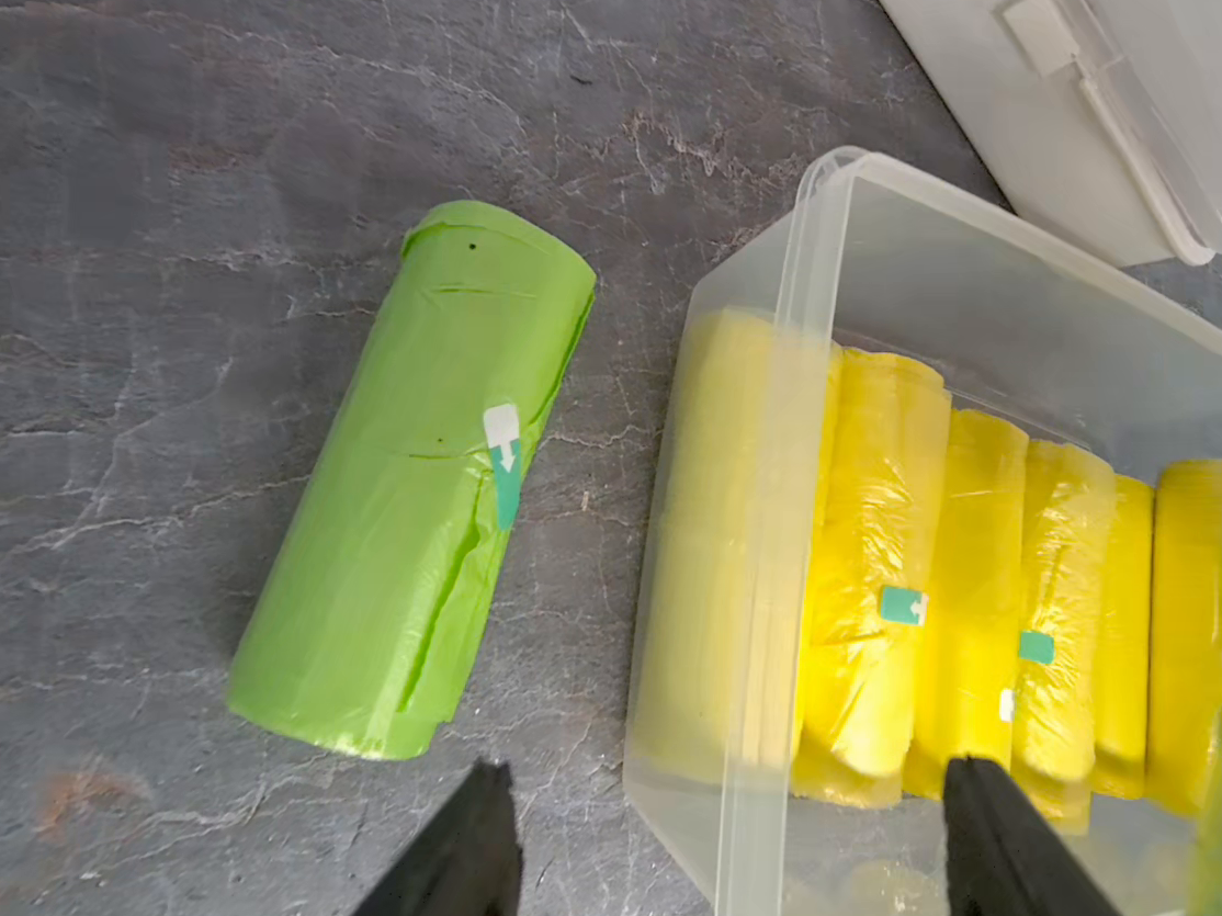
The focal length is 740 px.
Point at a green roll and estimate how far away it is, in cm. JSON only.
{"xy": [357, 653], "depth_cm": 16.1}
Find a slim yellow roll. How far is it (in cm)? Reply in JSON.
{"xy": [1198, 488], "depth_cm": 32.1}
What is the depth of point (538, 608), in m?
0.228
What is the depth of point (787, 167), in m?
0.301
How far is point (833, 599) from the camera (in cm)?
23.5
